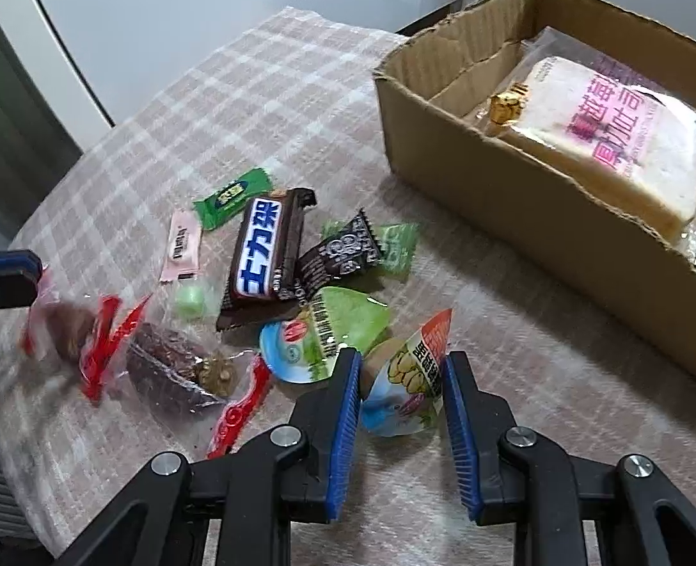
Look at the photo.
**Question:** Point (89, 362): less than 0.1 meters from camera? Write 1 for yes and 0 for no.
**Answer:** 0

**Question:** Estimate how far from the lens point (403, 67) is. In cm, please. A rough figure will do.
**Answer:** 16 centimeters

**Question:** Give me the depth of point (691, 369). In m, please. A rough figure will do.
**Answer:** 0.11 meters

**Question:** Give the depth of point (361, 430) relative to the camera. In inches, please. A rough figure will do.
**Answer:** 6 inches

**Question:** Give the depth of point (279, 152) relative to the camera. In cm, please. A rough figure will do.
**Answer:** 23 centimeters

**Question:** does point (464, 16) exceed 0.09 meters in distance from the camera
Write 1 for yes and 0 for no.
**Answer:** 1

